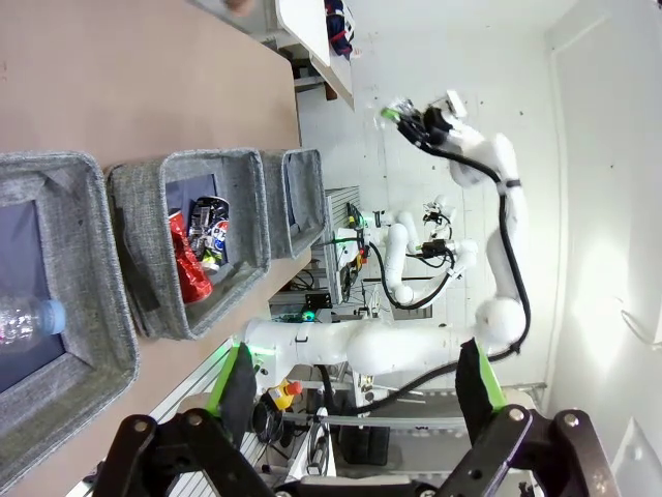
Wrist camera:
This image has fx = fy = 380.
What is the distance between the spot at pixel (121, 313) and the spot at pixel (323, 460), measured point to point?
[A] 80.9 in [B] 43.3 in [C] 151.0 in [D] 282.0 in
[B] 43.3 in
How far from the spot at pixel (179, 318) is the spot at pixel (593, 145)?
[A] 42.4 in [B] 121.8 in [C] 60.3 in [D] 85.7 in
[B] 121.8 in
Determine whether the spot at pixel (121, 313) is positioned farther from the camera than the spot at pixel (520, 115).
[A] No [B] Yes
[A] No
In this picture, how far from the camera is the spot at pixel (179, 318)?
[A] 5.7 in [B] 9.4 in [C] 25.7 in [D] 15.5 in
[D] 15.5 in
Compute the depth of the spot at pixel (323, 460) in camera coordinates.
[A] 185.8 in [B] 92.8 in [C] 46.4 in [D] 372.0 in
[C] 46.4 in
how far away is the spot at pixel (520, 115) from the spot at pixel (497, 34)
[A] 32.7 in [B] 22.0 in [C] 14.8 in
[A] 32.7 in
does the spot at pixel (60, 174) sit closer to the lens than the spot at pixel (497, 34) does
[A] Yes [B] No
[A] Yes
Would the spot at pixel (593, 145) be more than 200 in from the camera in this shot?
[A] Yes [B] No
[B] No
